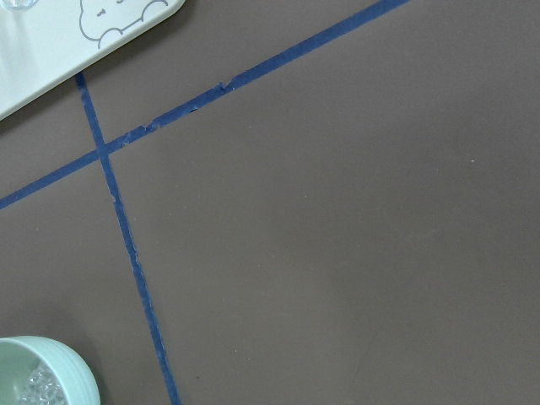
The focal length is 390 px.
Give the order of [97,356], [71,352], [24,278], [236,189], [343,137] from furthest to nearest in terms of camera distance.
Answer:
[24,278]
[97,356]
[71,352]
[236,189]
[343,137]

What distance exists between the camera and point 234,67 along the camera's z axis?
0.316 meters

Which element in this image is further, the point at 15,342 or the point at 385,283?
the point at 15,342

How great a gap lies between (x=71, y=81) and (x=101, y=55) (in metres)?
0.045

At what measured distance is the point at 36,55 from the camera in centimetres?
38.2

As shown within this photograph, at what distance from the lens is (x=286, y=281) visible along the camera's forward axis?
11.83 inches

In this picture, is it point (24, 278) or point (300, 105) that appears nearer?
point (300, 105)

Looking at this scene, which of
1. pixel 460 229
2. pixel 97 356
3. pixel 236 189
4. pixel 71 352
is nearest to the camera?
pixel 460 229

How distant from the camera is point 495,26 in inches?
10.09

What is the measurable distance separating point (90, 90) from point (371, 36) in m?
0.254

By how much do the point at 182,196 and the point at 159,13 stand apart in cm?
15.6

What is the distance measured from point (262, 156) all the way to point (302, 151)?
0.032 meters

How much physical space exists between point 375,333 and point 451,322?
52 mm

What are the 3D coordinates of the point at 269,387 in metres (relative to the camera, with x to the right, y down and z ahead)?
(-0.001, 0.145, 0.304)

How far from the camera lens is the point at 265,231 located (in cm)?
30.6

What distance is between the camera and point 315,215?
0.964 ft

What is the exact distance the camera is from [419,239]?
10.63 inches

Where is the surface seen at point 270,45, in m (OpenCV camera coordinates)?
(0.000, -0.122, 0.306)

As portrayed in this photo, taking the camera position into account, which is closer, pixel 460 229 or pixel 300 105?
pixel 460 229

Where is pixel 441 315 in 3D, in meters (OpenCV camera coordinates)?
(0.116, 0.078, 0.265)

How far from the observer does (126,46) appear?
0.350 m

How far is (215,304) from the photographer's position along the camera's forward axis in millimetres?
320

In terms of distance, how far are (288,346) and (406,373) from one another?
3.39 inches
